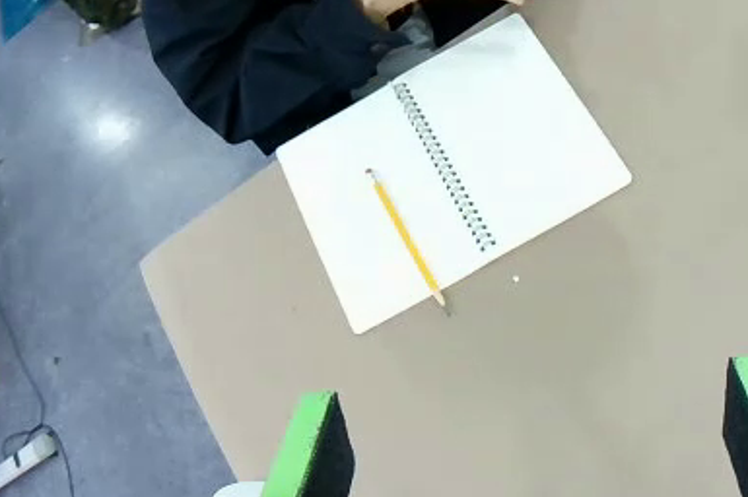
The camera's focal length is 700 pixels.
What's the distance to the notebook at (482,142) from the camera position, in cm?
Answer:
Around 64.4 cm.
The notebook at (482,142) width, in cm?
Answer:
Around 27.9 cm.
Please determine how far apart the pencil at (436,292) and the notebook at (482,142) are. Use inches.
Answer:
Around 5.7 in.
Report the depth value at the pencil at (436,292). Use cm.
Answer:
Around 59.9 cm.
